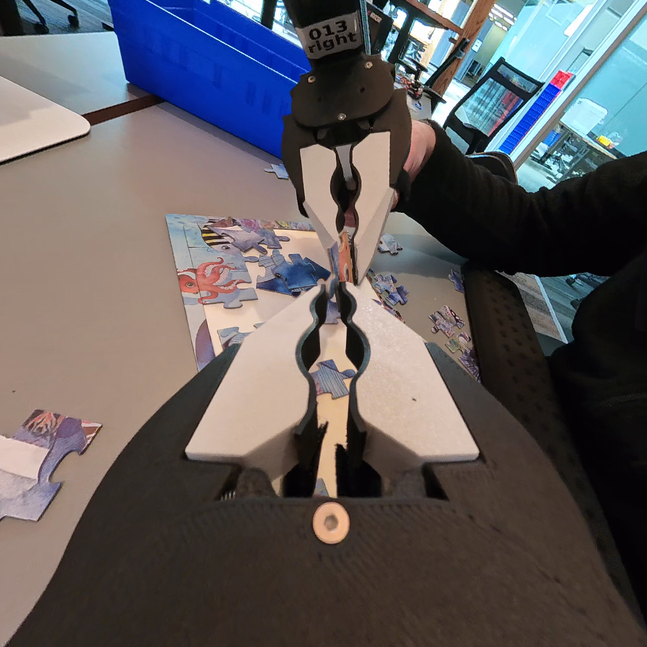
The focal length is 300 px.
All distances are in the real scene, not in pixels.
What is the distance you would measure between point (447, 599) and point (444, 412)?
1.45 inches

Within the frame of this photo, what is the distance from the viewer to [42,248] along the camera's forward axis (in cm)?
23.0

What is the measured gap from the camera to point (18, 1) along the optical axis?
6.577 ft

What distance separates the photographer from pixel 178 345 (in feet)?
0.728

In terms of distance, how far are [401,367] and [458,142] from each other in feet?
8.288

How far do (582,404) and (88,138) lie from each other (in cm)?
57.1

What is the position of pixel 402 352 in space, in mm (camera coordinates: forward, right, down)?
(91, 25, 9)

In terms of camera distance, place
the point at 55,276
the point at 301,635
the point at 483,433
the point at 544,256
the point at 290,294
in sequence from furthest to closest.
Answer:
the point at 544,256 > the point at 290,294 > the point at 55,276 > the point at 483,433 > the point at 301,635

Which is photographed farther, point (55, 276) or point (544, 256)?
point (544, 256)

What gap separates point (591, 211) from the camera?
335mm

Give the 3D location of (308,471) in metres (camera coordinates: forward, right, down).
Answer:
(0.201, -0.009, 0.099)

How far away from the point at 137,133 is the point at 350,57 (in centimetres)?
29.1

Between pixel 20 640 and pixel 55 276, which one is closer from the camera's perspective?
pixel 20 640

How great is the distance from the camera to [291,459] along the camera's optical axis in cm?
7.3

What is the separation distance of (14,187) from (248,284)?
7.95 inches

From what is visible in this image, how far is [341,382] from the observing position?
0.828ft

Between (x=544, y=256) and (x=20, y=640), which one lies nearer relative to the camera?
(x=20, y=640)

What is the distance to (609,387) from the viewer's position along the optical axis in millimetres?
259

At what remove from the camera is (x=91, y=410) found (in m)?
0.180

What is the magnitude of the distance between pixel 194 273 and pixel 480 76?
21.565 feet

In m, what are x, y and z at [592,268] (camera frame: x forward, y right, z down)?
(0.378, 0.357, -0.072)

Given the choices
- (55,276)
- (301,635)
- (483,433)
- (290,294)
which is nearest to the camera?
(301,635)

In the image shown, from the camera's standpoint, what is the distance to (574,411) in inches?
11.26
